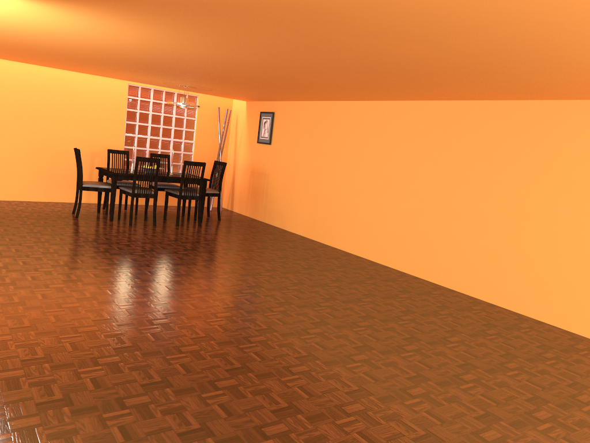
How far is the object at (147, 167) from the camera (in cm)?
649.2
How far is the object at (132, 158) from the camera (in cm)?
625.6
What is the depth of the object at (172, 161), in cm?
663.9
